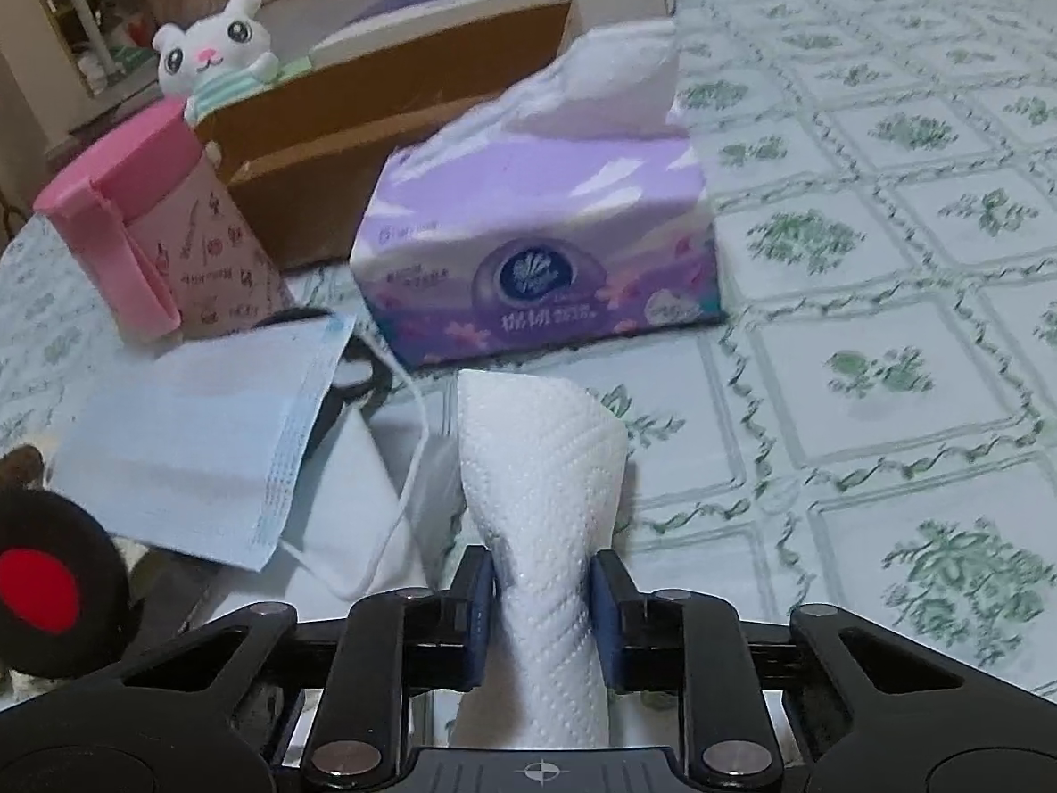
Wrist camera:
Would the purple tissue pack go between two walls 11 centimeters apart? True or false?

True.

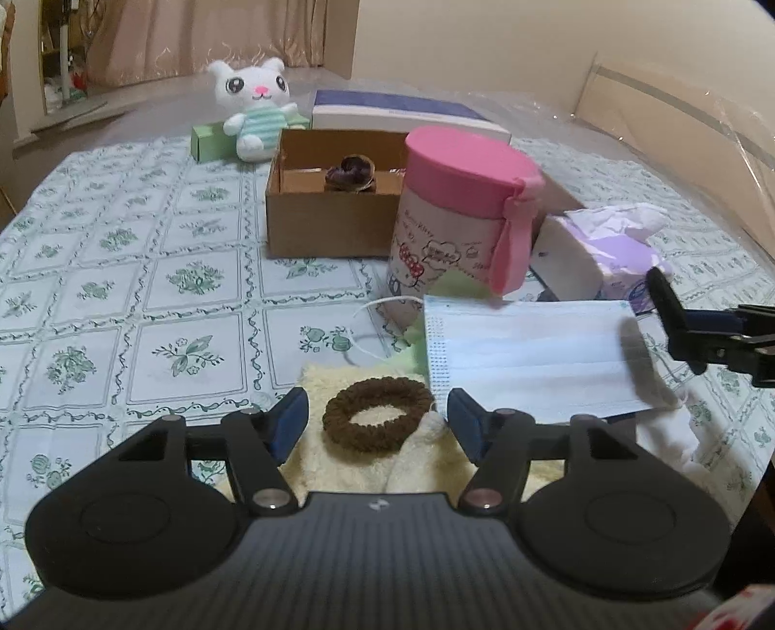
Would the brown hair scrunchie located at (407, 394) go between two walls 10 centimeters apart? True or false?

True.

